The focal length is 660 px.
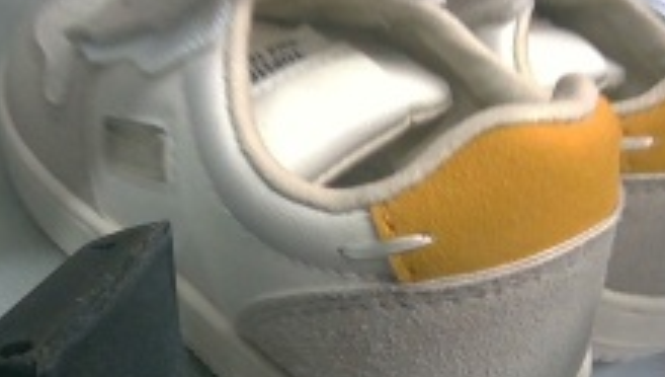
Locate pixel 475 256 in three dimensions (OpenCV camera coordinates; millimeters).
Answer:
(21, 10, 94)

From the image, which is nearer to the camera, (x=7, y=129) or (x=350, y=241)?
(x=350, y=241)

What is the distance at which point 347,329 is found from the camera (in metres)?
0.101

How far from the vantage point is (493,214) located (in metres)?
0.093

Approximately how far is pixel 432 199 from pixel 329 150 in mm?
28

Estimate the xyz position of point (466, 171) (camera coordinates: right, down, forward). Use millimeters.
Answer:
(19, -2, 91)

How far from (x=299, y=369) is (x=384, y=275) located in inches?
1.06

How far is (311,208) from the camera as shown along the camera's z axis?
0.316ft

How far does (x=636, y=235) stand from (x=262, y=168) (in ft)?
0.253

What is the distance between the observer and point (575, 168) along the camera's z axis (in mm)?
94

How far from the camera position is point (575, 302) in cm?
10.3

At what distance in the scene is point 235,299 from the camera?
10.5 centimetres

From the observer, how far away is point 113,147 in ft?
0.382

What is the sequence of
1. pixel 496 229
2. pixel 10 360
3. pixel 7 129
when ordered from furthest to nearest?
pixel 7 129 → pixel 496 229 → pixel 10 360

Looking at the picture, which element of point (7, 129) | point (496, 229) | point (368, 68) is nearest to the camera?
point (496, 229)

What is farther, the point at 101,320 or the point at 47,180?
the point at 47,180

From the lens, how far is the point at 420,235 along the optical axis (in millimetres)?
93

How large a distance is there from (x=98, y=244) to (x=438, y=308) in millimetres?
49

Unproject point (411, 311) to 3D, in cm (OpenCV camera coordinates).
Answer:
(1.2, 1.8, 9.7)

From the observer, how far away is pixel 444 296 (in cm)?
9.6

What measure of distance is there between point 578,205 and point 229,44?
5.5 cm

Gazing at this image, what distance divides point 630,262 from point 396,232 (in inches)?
2.55
